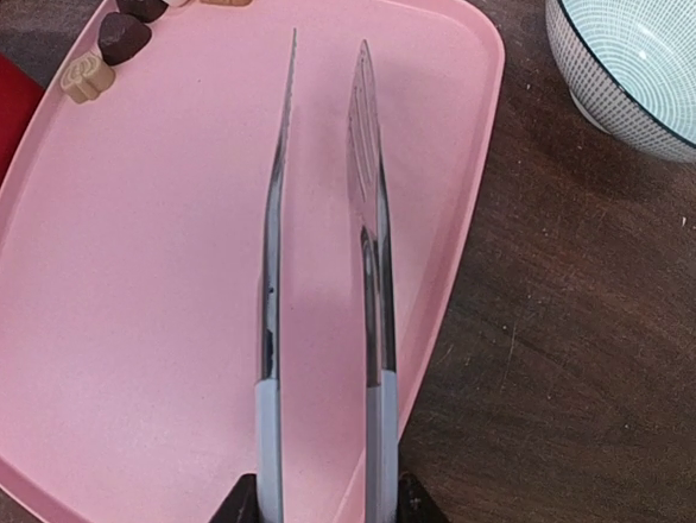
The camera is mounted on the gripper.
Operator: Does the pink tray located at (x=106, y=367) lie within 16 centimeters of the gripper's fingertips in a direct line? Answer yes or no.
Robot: Yes.
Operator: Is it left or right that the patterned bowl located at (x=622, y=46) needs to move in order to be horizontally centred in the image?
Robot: left
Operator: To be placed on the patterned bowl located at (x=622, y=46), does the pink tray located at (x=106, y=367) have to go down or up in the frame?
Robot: up
